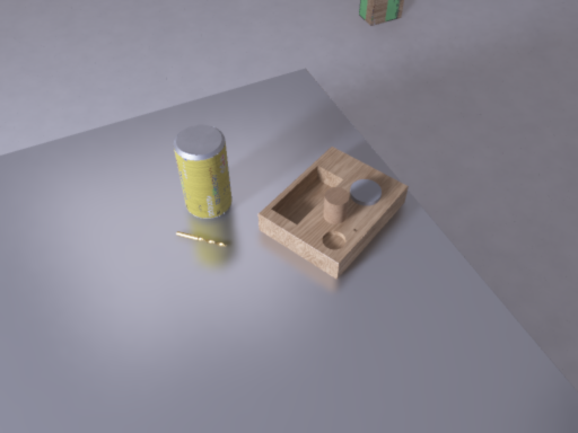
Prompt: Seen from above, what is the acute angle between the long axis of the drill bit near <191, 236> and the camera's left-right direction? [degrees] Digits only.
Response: 18

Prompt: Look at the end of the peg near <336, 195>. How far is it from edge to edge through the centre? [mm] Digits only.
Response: 31

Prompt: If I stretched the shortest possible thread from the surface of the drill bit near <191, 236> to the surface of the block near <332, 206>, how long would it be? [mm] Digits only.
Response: 51

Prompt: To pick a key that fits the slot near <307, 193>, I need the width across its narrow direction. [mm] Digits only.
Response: 45

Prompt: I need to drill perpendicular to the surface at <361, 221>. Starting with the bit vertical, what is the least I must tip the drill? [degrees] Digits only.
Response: 0

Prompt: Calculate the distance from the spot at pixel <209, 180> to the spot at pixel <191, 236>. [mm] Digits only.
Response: 85

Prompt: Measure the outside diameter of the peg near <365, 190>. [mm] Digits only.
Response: 43

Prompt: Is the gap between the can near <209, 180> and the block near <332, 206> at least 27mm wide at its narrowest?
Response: Yes.

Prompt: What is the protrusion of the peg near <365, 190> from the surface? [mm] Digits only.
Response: 8

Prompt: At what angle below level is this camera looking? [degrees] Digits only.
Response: 50

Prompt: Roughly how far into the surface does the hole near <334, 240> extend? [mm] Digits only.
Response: 7

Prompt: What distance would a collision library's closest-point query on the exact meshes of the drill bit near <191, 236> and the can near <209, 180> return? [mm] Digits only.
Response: 31

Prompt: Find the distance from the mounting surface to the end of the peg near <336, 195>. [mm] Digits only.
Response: 38

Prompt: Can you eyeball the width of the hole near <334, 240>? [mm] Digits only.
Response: 30

